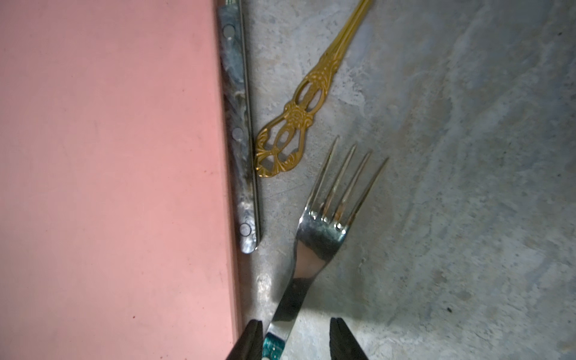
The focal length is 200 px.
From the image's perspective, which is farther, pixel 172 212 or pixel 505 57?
pixel 172 212

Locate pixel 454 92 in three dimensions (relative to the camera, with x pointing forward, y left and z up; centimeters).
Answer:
(8.6, -7.0, 3.4)

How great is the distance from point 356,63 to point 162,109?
0.095 meters

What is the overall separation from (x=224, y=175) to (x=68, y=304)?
14.6 cm

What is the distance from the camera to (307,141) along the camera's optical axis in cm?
9.8

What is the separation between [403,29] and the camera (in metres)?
0.084

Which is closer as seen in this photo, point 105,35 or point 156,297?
point 105,35

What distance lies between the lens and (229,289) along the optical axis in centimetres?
11.4

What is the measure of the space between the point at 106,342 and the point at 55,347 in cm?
4.8

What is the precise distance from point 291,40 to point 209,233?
0.322ft

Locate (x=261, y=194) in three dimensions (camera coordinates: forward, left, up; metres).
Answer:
(0.106, 0.016, -0.008)

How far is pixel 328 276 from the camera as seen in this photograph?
10.8 centimetres

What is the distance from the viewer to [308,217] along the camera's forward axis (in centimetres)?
10.1

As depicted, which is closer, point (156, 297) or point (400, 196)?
point (400, 196)

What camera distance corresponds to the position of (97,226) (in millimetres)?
119

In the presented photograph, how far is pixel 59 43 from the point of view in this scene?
0.326 ft

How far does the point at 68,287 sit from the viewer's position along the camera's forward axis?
0.133 metres
